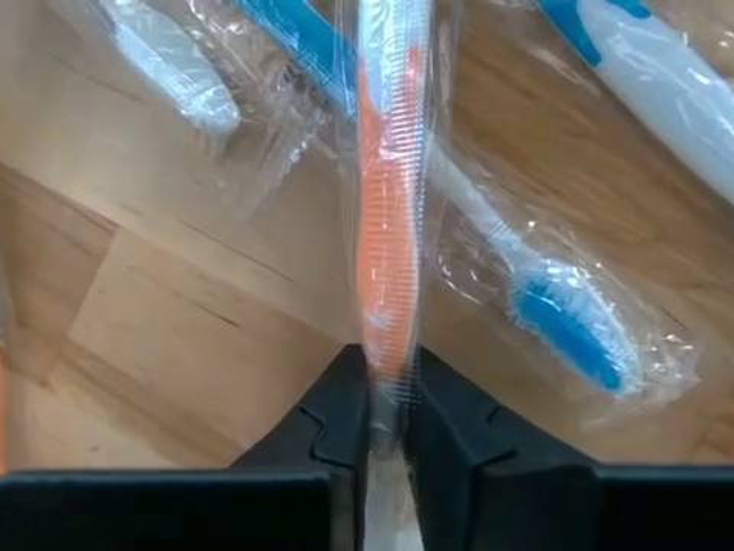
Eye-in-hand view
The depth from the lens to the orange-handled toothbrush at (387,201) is 3 inches.
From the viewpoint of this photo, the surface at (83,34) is 4 inches away.
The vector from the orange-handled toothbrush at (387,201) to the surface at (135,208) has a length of 2 inches.
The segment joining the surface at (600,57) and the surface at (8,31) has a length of 5 inches.
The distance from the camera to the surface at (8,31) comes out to 4 inches.
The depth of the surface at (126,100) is 4 inches.
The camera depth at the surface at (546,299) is 4 inches.
